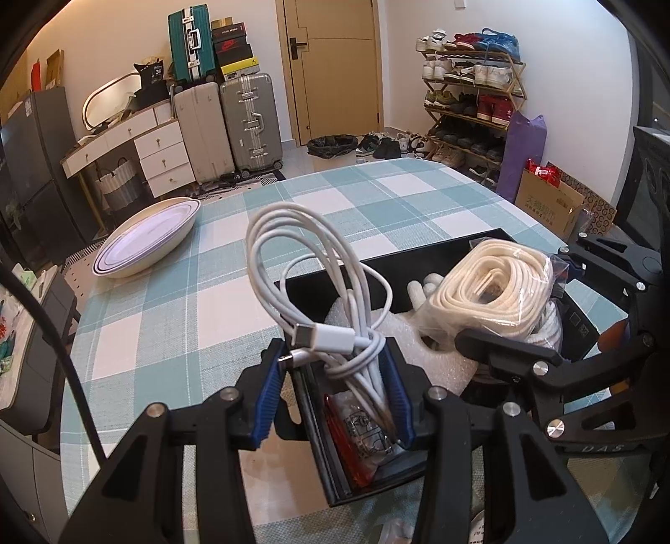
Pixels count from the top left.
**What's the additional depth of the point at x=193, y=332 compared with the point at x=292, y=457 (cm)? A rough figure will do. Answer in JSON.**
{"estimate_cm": 8}

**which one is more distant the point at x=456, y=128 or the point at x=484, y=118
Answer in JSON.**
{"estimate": "point at x=456, y=128"}

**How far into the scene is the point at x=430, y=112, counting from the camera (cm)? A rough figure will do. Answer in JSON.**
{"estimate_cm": 146}

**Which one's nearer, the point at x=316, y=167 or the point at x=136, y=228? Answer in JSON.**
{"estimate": "point at x=136, y=228"}

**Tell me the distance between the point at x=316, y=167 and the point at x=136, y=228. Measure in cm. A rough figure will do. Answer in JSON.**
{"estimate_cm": 101}

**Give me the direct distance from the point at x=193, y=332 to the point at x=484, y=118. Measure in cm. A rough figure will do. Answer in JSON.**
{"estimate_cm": 158}

